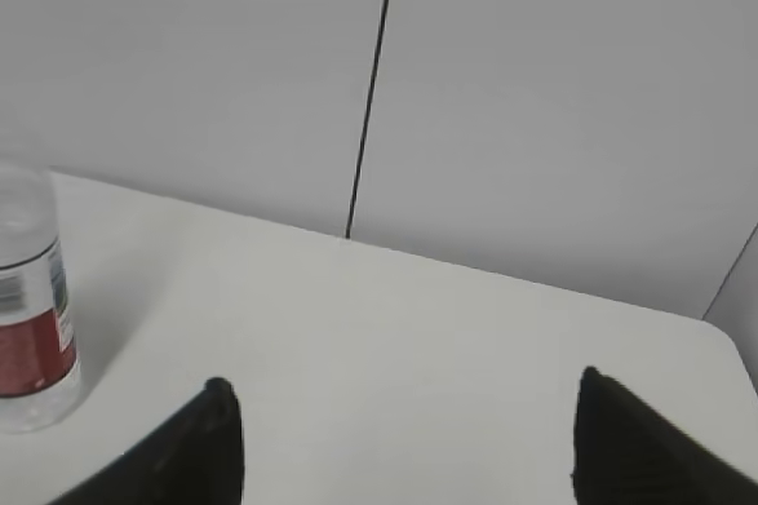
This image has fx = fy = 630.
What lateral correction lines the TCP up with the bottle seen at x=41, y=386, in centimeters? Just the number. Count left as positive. 20.4
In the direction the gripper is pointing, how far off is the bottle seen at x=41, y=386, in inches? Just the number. 8.3
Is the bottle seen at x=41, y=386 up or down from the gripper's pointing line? down
